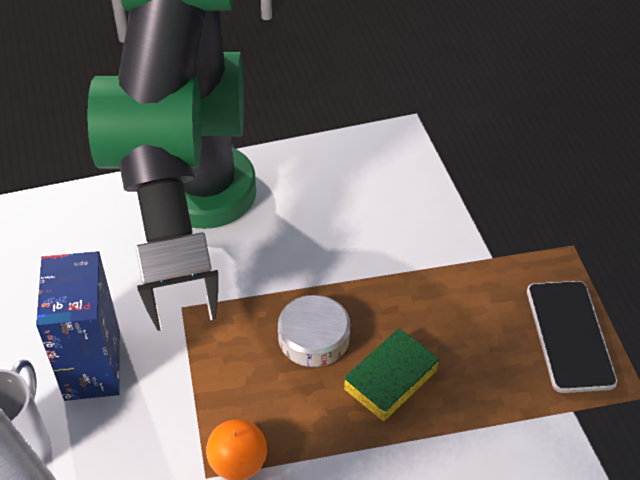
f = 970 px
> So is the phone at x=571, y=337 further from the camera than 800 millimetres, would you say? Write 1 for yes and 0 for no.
1
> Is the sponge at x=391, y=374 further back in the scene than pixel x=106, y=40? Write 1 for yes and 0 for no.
0
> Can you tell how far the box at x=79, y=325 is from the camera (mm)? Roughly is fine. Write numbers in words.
nine hundred ninety-six millimetres
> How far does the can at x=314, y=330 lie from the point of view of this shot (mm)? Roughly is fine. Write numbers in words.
one thousand one hundred twenty-five millimetres
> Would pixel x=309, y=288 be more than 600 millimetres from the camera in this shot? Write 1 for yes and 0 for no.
1
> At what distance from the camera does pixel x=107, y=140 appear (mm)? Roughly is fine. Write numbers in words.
one thousand twenty-four millimetres
